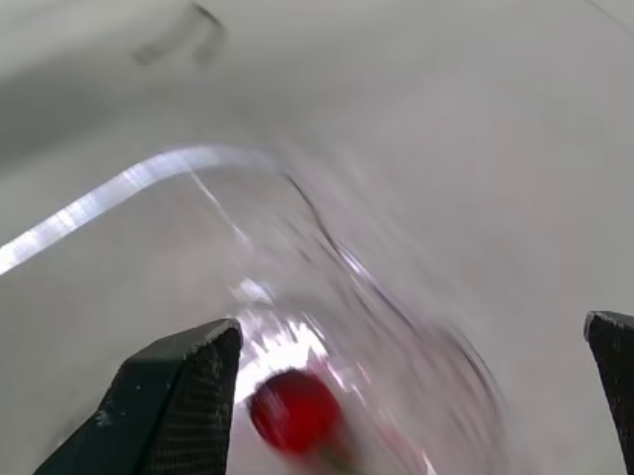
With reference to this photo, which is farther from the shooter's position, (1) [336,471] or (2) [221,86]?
(2) [221,86]

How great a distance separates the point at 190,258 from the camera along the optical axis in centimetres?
25.9

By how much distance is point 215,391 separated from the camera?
0.087 meters

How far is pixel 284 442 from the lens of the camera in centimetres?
18.9

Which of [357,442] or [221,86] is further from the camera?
[221,86]

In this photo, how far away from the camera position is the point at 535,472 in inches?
7.06

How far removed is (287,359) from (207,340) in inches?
5.60

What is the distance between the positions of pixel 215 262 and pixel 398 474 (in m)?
0.116

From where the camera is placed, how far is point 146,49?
1.134 feet

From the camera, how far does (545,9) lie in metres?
0.303

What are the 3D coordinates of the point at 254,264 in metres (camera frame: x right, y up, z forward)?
(-0.025, -0.011, 0.251)

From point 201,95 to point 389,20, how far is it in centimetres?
10.5

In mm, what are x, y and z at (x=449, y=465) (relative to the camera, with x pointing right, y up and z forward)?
(44, -75, 191)

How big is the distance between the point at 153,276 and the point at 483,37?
7.66 inches

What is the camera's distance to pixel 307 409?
0.190m

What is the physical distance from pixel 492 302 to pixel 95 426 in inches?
6.86

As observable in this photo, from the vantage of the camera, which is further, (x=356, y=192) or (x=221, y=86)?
(x=221, y=86)

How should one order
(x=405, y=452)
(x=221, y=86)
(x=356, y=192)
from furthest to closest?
(x=221, y=86) → (x=356, y=192) → (x=405, y=452)

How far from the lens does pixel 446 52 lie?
299 millimetres

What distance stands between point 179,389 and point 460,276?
16.8cm

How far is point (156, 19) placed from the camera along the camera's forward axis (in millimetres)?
359

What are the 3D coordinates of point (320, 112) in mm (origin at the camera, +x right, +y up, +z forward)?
(2, 59, 293)

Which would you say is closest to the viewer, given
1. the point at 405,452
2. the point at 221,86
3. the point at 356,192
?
the point at 405,452
